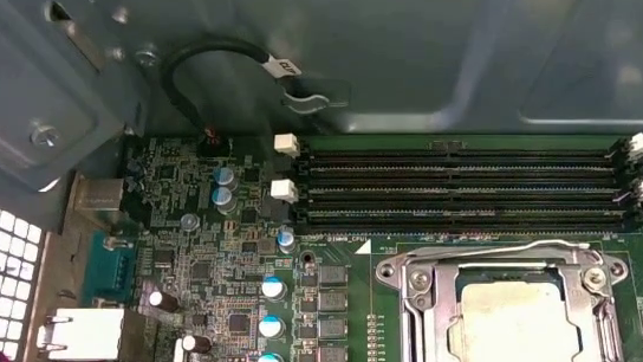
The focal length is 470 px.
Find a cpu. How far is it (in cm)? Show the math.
Location: (514, 340)
Endpoints: (448, 340), (579, 340)
Apparent span = 579 − 448 = 131 px
Actual span ≈ 5.0 cm
Depth = focal length × actual span / apparent span = 470 × 5.0 / 131 = 17.9 cm
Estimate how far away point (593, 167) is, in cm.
20.4
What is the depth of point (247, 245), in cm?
19.3
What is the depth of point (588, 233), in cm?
19.7
